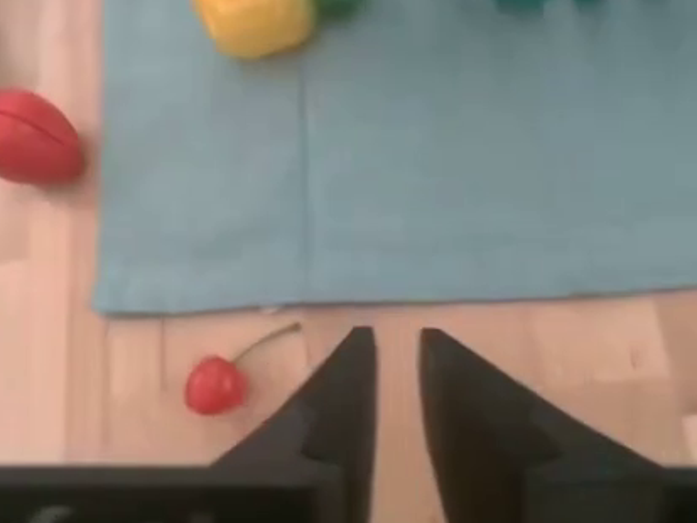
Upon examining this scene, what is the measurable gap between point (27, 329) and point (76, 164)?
0.09m

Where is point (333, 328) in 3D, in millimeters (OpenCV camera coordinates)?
(-7, 29, 238)

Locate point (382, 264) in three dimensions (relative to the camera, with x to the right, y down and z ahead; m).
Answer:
(0.015, 0.001, 0.237)

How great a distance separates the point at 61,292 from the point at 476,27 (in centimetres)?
23.8

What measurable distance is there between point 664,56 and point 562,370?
0.14 meters

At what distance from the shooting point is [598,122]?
231 mm

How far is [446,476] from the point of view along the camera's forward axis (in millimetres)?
90

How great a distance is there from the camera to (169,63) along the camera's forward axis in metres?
0.29

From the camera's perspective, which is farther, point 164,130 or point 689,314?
point 164,130

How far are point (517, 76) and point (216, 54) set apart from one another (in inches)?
5.91

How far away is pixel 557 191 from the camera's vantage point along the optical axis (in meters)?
0.23

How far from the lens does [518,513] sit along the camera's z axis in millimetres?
62

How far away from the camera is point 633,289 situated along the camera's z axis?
213 mm

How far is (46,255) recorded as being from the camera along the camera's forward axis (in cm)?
28.0

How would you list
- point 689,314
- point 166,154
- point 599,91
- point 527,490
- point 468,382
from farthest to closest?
point 166,154 > point 599,91 > point 689,314 > point 468,382 > point 527,490

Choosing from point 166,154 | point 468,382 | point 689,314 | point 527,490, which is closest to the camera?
point 527,490

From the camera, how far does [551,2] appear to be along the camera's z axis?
9.74 inches

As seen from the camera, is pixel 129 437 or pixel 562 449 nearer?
pixel 562 449

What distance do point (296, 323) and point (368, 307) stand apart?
0.108 feet

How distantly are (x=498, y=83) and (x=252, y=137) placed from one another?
0.385 ft

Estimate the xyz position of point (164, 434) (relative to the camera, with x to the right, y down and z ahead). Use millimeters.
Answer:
(-82, 77, 244)

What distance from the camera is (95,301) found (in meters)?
0.26

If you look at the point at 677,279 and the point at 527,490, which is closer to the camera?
the point at 527,490
